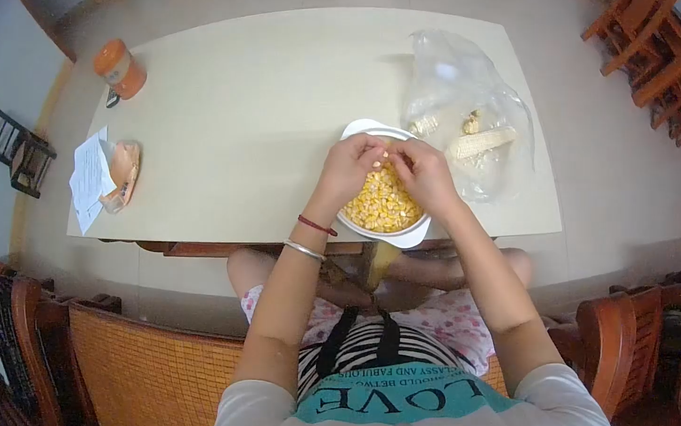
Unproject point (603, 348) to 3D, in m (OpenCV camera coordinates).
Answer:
(0.530, 0.284, 0.353)

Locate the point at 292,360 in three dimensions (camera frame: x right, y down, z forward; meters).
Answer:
(-0.064, 0.183, 0.324)

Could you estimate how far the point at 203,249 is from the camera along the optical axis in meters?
0.63

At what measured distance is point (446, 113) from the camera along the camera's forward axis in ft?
1.72

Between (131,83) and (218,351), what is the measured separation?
0.72 m

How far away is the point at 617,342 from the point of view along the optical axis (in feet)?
1.16

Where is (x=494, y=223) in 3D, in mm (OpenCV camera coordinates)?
(291, 21, 494)

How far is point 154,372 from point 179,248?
377 mm

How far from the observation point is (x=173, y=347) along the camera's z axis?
627 mm

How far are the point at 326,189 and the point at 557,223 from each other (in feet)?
1.61

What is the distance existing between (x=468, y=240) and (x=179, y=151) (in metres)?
0.58

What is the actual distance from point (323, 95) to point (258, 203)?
253 mm

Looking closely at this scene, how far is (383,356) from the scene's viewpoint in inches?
13.40

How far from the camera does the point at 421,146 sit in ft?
1.21

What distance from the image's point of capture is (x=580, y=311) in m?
0.45

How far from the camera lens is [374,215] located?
17.15 inches

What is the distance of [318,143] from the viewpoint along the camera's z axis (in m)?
0.56
